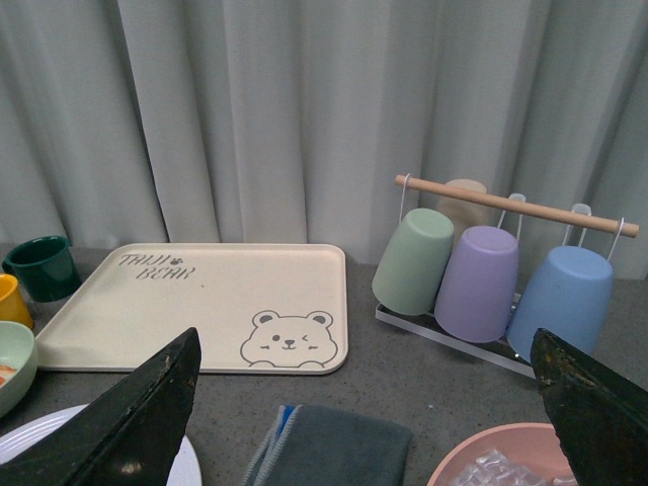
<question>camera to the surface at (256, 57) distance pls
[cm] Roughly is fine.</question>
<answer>49 centimetres.</answer>
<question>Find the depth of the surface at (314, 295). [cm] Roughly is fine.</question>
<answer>57 centimetres.</answer>
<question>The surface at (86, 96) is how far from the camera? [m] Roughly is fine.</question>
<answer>0.54 metres.</answer>
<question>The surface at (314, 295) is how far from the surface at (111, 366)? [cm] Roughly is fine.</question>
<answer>26 centimetres.</answer>
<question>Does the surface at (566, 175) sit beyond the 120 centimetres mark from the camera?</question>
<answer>Nope.</answer>
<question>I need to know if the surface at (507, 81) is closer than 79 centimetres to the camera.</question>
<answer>Yep.</answer>
